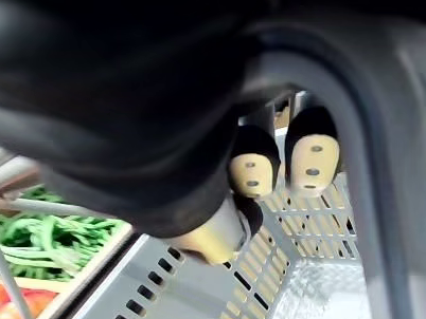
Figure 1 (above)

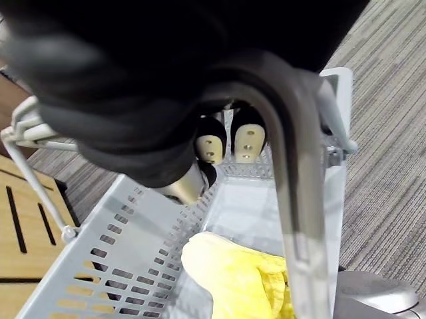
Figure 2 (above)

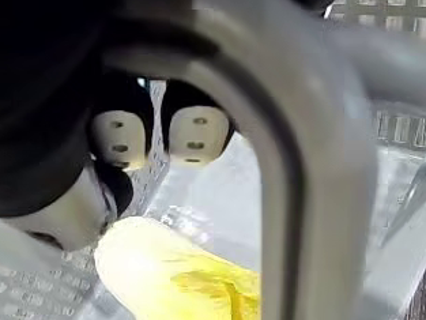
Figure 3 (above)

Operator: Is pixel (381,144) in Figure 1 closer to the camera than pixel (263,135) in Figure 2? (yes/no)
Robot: yes
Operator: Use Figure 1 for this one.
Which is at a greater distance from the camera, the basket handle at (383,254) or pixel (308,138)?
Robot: pixel (308,138)
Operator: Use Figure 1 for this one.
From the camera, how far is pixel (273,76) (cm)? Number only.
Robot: 5.8
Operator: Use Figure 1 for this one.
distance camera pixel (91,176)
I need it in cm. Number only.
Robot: 6.4
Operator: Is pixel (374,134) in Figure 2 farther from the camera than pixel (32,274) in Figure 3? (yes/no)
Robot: yes
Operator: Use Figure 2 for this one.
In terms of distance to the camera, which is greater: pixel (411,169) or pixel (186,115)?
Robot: pixel (411,169)
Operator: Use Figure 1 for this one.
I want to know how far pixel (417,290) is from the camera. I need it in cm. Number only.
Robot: 5.1
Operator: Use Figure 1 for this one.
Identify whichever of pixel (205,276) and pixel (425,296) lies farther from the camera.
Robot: pixel (205,276)
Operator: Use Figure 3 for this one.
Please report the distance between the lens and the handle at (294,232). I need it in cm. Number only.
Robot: 6.8
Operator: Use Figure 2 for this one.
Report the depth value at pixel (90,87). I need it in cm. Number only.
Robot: 4.8
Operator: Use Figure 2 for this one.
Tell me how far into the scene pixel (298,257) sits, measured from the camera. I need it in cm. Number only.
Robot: 7.6
